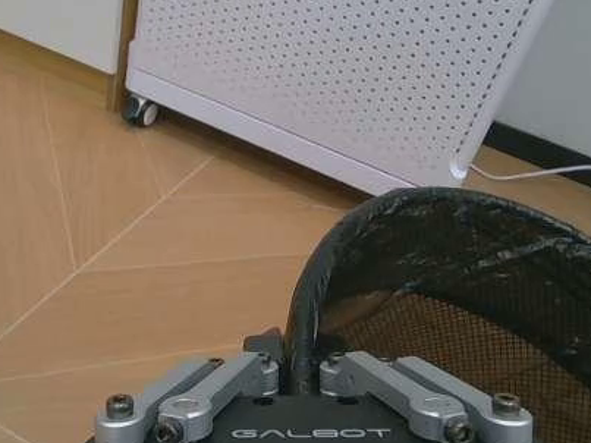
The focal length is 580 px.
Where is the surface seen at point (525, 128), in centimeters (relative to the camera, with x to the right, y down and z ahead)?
(47.7, -19.4, 122.5)

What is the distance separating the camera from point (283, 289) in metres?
0.743

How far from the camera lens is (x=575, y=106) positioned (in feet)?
3.845

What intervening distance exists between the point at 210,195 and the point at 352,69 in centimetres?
27.5

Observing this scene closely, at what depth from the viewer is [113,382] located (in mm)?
565

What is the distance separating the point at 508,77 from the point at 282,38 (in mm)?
302

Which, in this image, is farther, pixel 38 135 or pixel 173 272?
pixel 38 135

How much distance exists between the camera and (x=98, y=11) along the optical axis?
2.877 ft

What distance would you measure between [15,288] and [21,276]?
20mm

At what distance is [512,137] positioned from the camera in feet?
4.051

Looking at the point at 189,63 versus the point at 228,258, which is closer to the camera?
the point at 228,258

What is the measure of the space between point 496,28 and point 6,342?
65.6 centimetres

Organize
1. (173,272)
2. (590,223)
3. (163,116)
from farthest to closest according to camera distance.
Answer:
(590,223)
(163,116)
(173,272)

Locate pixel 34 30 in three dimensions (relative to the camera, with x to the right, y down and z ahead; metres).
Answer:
(-0.436, -0.320, 0.933)

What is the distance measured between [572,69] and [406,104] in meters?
0.540

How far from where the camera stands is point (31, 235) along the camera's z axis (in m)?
0.697

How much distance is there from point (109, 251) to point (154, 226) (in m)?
0.081

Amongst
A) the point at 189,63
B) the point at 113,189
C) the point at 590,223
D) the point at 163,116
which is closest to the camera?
the point at 113,189

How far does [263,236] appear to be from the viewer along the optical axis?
819 millimetres

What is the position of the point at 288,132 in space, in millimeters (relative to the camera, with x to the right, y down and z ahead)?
(-12, -134, 874)

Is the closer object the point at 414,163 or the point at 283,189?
the point at 414,163

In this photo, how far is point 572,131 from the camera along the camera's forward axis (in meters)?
1.195

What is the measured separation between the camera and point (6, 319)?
1.933ft
